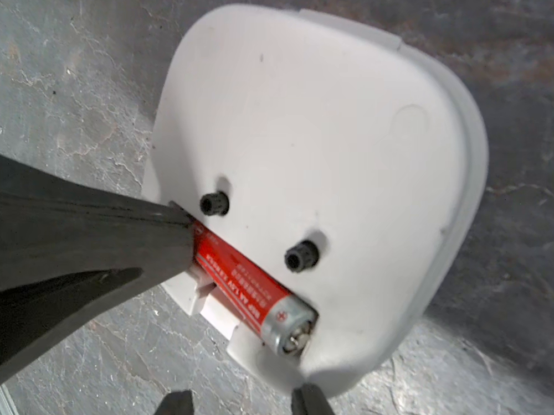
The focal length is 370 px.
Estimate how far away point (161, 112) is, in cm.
12.3
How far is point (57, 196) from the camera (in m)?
0.092
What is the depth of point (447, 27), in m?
0.102
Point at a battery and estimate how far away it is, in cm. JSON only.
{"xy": [281, 318], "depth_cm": 9.6}
